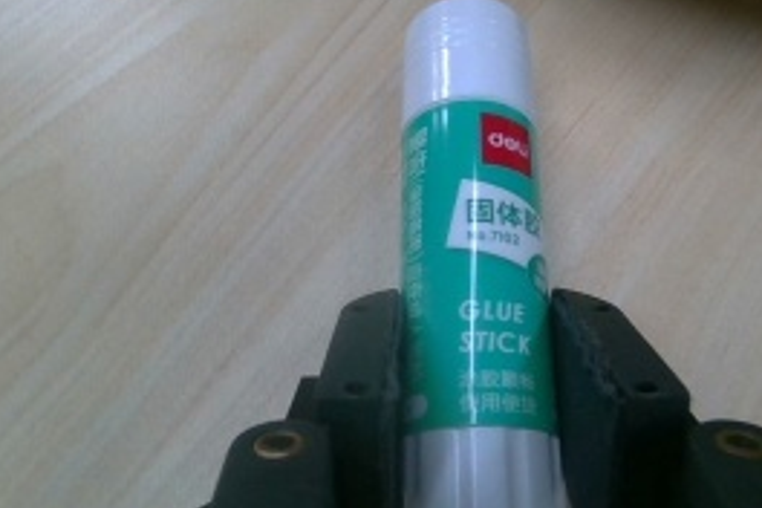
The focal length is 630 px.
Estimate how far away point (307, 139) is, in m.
0.142
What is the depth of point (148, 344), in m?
0.124
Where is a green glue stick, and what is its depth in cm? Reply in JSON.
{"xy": [486, 489], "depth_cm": 8.0}
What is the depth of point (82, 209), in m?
0.136
